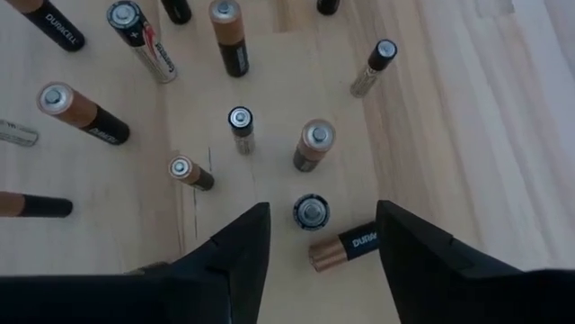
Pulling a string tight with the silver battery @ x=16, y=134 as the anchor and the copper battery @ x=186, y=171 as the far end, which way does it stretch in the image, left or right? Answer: right
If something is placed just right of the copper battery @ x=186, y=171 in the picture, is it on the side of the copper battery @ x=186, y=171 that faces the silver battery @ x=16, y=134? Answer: no
